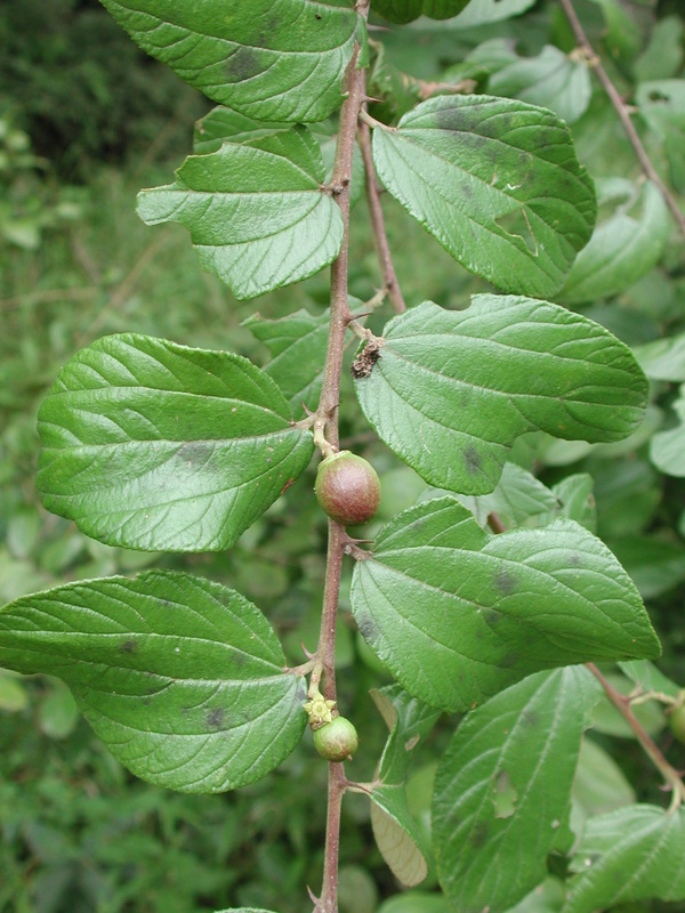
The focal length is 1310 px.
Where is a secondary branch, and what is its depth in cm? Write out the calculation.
Location: (379, 221)
Edge pixels: (361, 121), (397, 313)
Size in the image = sqrt((397 - 361)**2 + (313 - 121)**2) = 195 px
Real size ~ 4.2 cm
Depth = focal length * real size / size in the image = 1310 * 4.2 / 195 = 28.2 cm
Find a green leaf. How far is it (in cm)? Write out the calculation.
Location: (490, 603)
Edge pixels: (351, 598), (645, 612)
Size in the image = sqrt((645 - 351)**2 + (612 - 598)**2) = 294 px
Real size ~ 4.9 cm
Depth = focal length * real size / size in the image = 1310 * 4.9 / 294 = 21.8 cm
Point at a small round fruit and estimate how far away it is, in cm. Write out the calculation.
Location: (347, 489)
Edge pixels: (335, 454), (361, 522)
Size in the image = sqrt((361 - 335)**2 + (522 - 454)**2) = 73 px
Real size ~ 1.2 cm
Depth = focal length * real size / size in the image = 1310 * 1.2 / 73 = 21.5 cm
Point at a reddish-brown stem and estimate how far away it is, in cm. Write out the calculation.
Location: (340, 261)
Edge pixels: (330, 443), (357, 49)
Size in the image = sqrt((357 - 330)**2 + (443 - 49)**2) = 395 px
Real size ~ 6.9 cm
Depth = focal length * real size / size in the image = 1310 * 6.9 / 395 = 22.9 cm
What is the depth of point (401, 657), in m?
0.217
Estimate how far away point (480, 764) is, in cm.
26.0
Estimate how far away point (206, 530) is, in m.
0.213
